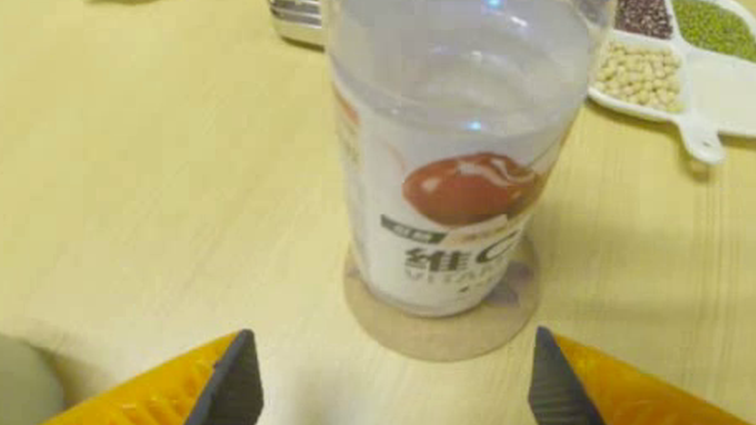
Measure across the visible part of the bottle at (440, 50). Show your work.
True size ≈ 5.4 cm
Opposite edges: (327, 57), (607, 40)
Size in the image = √((607 - 327)² + (57 - 40)²) = 281 px
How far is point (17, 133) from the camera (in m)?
0.278
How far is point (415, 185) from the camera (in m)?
0.118
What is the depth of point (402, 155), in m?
0.111
